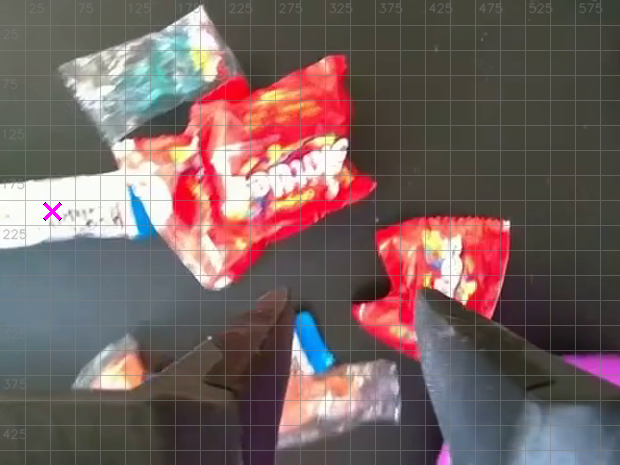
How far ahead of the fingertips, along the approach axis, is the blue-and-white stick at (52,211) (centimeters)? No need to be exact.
Still 9cm.
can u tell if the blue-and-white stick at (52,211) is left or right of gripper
Hmm, left.
